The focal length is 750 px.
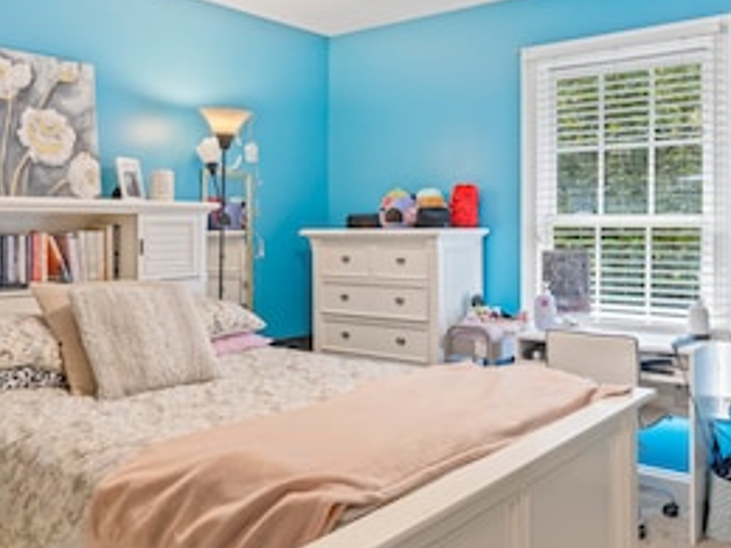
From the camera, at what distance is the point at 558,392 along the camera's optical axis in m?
2.38

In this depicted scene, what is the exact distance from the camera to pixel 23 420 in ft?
7.20

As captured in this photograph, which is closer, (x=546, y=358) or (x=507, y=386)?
(x=507, y=386)

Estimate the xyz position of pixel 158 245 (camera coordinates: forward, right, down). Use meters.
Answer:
(3.52, -0.97, -0.14)

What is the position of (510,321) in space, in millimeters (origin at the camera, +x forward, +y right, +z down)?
(4016, 760, 237)

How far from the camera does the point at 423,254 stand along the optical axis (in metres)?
3.98

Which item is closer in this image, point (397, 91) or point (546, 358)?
point (546, 358)

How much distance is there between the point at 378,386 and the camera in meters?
2.41

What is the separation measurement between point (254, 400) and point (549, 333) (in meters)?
1.62

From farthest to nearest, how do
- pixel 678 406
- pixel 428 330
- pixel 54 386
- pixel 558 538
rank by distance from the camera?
pixel 428 330 → pixel 678 406 → pixel 54 386 → pixel 558 538

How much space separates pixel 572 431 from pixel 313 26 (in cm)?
342

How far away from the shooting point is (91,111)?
11.5 ft

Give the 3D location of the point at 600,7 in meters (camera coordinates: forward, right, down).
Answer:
(3.82, 1.22, -1.40)

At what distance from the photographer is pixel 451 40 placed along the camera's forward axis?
14.4ft

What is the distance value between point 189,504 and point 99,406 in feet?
3.26

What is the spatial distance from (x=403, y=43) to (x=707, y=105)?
1.85m

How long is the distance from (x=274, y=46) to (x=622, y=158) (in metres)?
2.17

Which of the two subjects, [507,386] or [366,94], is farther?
[366,94]

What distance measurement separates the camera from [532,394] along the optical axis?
2.32 metres

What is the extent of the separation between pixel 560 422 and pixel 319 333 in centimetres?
247

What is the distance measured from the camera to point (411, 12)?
4431 millimetres

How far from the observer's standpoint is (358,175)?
4.85 m

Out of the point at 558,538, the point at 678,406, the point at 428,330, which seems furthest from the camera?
the point at 428,330
